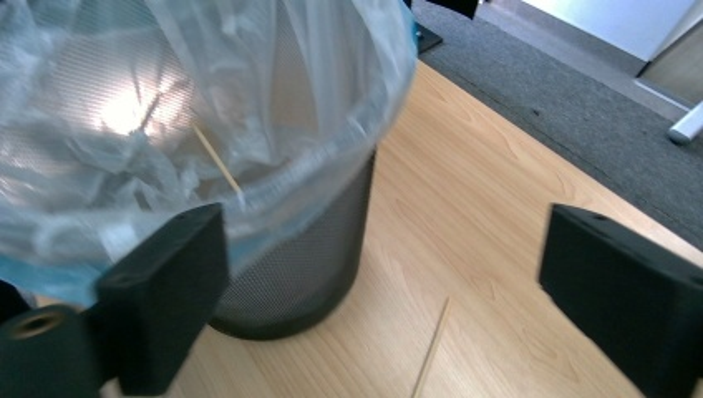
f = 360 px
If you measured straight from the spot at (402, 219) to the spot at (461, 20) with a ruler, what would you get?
1.60 metres
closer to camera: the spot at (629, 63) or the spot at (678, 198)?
the spot at (678, 198)
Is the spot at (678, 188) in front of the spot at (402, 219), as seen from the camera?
no
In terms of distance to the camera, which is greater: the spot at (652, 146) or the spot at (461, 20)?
the spot at (461, 20)
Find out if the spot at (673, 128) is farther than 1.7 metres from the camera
no
